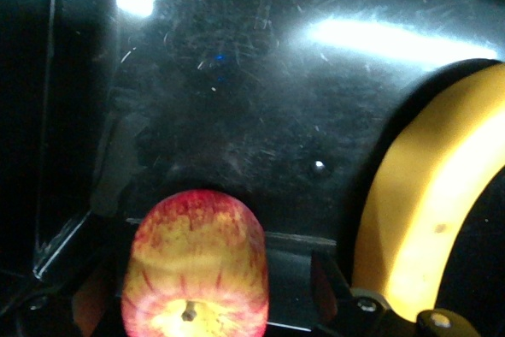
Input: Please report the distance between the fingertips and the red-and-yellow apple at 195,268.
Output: About 1.7 in straight-line.
